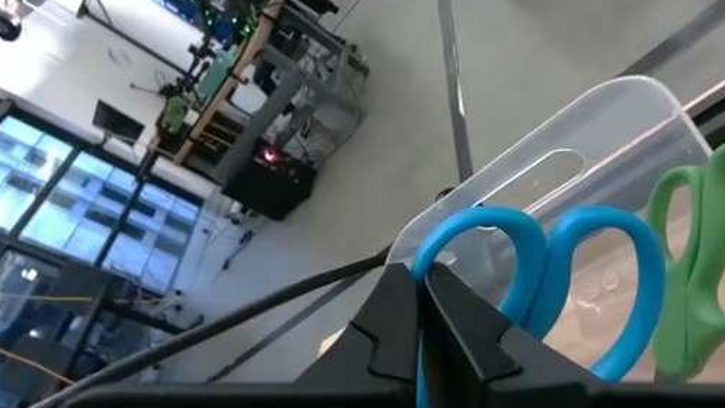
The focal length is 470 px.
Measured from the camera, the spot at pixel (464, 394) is 0.07 m away.
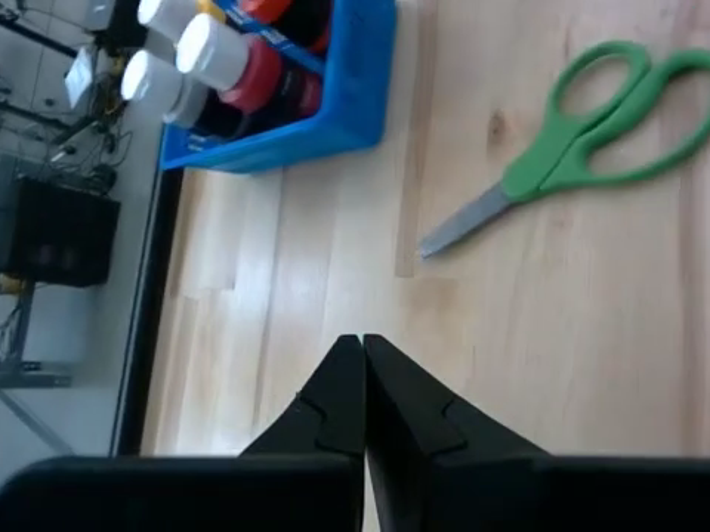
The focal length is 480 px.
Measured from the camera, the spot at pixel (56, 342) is 2.63 m away.
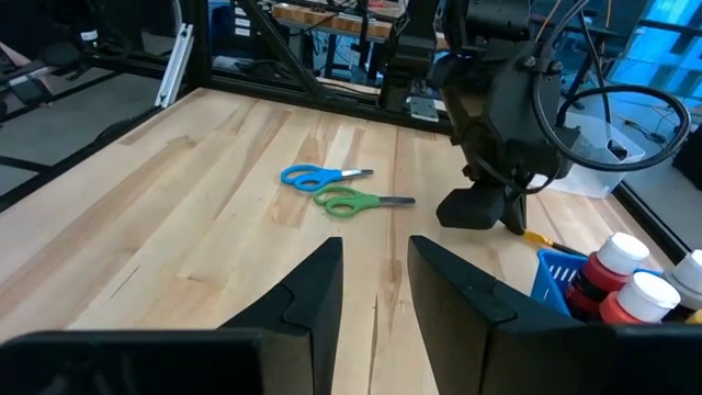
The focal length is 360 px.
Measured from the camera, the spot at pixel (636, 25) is 3.79 m away.
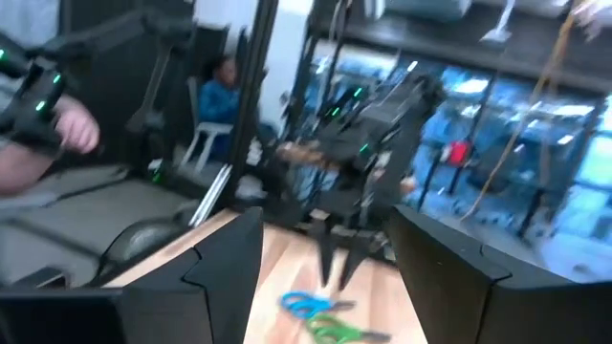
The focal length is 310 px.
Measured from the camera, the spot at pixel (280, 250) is 0.63 m away.
